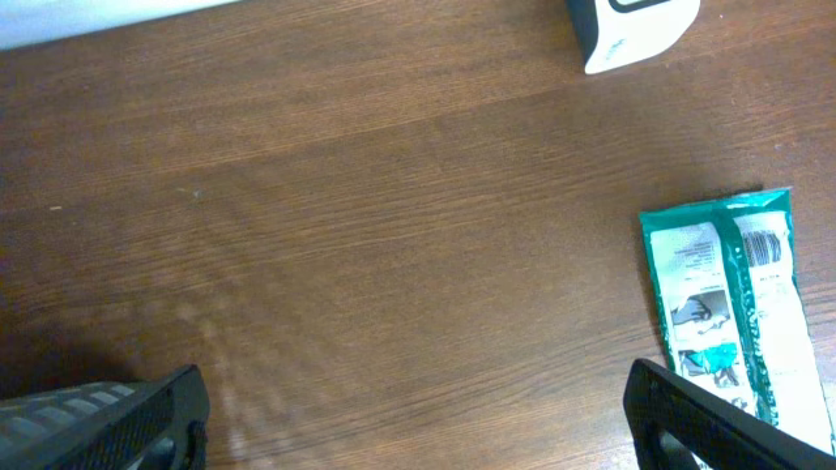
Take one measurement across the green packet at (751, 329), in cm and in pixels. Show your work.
True size ≈ 13.1 cm
Opposite edges: (665, 345), (804, 320)
Apparent size = sqrt((804 - 665)^2 + (345 - 320)^2) = 141 px
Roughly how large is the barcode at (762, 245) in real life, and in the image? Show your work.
True size ≈ 3.0 cm
Opposite edges: (760, 232), (766, 264)
Apparent size = sqrt((766 - 760)^2 + (264 - 232)^2) = 33 px
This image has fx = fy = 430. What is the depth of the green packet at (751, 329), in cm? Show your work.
Distance = focal length * true size / apparent size = 430 * 13.1 / 141 = 40.0 cm
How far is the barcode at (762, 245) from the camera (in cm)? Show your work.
Distance = focal length * true size / apparent size = 430 * 3.0 / 33 = 39.1 cm
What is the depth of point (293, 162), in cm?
39.3
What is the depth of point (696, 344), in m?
0.378
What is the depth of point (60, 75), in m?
0.392
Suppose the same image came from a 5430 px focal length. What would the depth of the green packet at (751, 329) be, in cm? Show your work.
Distance = focal length * true size / apparent size = 5430 * 13.1 / 141 = 504.5 cm
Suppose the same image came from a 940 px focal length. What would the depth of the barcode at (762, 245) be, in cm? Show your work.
Distance = focal length * true size / apparent size = 940 * 3.0 / 33 = 85.5 cm
